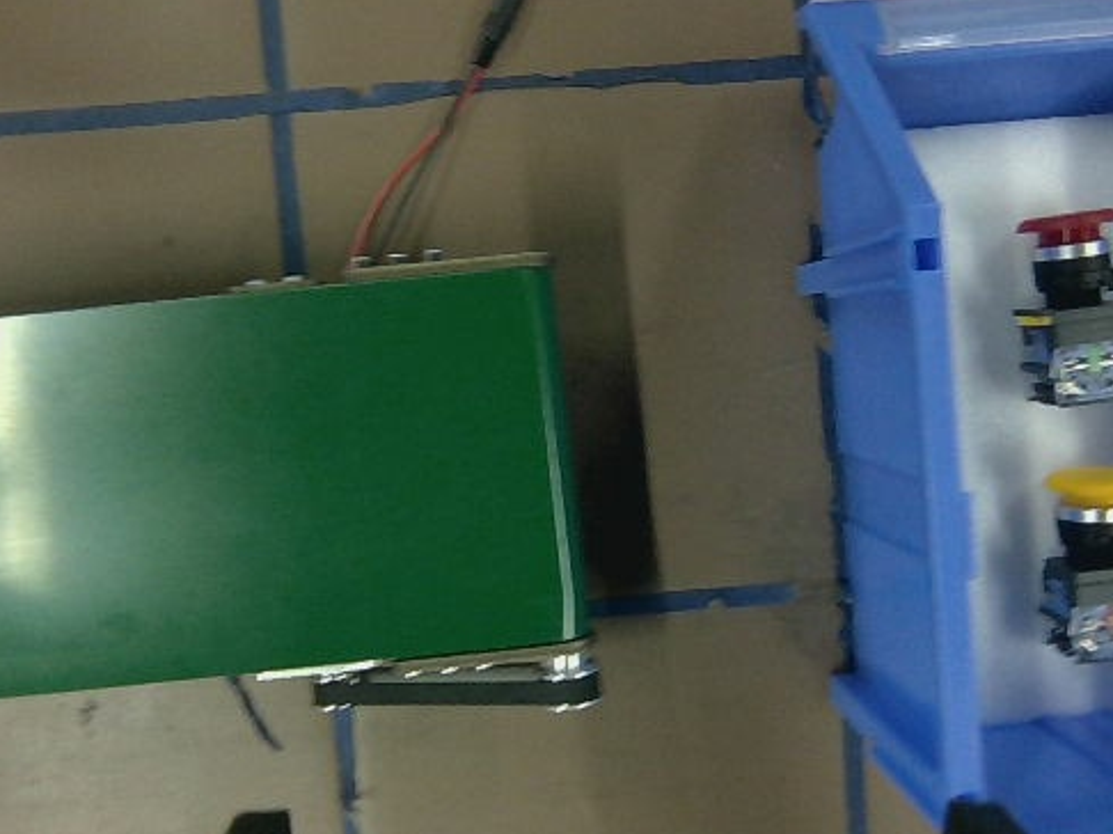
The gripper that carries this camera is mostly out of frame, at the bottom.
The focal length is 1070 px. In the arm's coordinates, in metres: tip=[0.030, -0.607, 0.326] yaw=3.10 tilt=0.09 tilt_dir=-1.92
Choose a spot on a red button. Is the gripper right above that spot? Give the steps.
Red button: pixel (1068, 285)
Going straight down, the gripper lands at: (549, 574)
Gap right in the picture ≈ 0.215 m
Gap up in the picture ≈ 0.111 m
Picture right, in the arm's axes = (cos(yaw), sin(yaw)) = (cos(3.10), sin(3.10)) = (-0.999, 0.042)
Picture up, in the arm's axes = (-sin(yaw), cos(yaw)) = (-0.042, -0.999)
Move = gap right × picture right + gap up × picture up = 0.215 × (-0.999, 0.042) + 0.111 × (-0.042, -0.999) = (-0.219, -0.102) m
Goal = tip + move = (0.030, -0.607) + (-0.219, -0.102) = (-0.189, -0.709) m
Distance to move = √((-0.219)² + (-0.102)²) = 0.242 m
Lined up (within 0.02 m)? 0.242 ≥ 0.02, so no
